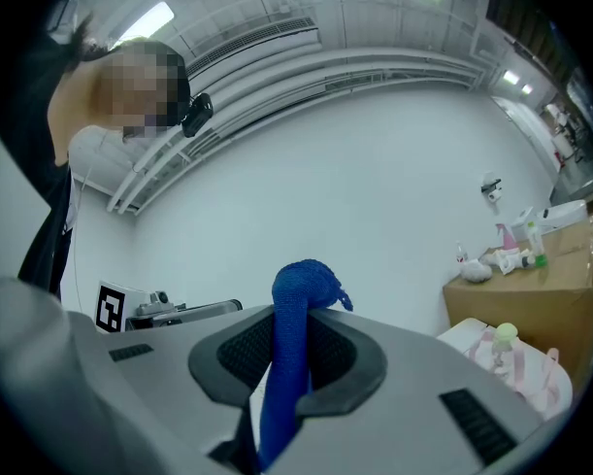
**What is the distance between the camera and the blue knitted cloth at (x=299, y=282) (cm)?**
Roughly 9.8cm.

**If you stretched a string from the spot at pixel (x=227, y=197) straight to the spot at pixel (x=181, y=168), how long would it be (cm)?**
Roughly 99.9cm.

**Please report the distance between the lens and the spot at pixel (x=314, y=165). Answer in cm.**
Roughly 105.3cm.

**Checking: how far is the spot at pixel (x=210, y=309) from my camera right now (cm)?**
Roughly 14.0cm.

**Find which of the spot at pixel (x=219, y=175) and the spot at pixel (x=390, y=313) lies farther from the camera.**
The spot at pixel (x=219, y=175).

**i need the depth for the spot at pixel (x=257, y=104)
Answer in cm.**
Roughly 109.5cm.

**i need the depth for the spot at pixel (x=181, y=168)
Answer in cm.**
Roughly 142.0cm.

